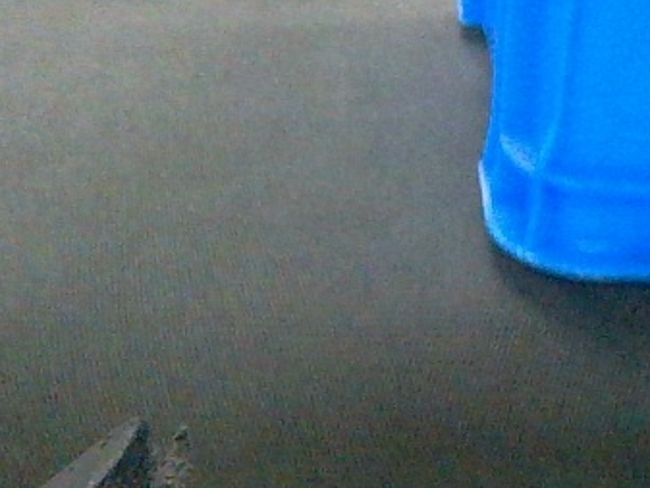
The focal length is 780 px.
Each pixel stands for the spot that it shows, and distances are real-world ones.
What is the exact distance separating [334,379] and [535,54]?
4.06 inches

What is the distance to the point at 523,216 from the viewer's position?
0.763 ft

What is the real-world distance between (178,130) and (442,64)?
0.511 feet

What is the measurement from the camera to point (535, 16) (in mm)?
199

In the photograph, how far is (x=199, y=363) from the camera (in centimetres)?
22.3

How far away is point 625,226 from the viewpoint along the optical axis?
0.219 m

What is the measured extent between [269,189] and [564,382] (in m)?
0.139

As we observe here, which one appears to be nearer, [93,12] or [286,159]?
[286,159]

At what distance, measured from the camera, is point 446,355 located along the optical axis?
0.703 ft

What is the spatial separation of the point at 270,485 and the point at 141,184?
146mm

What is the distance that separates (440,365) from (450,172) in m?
0.110

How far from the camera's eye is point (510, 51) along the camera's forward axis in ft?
0.685

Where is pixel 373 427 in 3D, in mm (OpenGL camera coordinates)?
(13, -48, -204)

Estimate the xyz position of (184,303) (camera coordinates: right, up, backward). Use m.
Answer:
(-0.041, -0.018, -0.241)

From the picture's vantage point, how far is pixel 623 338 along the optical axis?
21.0 cm

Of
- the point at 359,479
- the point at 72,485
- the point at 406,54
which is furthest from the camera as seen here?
the point at 406,54

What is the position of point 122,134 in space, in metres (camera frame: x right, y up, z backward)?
(-0.086, 0.047, -0.355)

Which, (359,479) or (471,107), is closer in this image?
(359,479)

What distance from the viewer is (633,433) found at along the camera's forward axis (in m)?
0.192

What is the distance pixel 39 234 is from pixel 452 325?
5.72 inches

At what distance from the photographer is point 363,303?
232 millimetres

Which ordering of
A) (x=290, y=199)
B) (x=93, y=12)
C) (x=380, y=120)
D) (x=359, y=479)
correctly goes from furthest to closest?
(x=93, y=12)
(x=380, y=120)
(x=290, y=199)
(x=359, y=479)

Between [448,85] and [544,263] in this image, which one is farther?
[448,85]
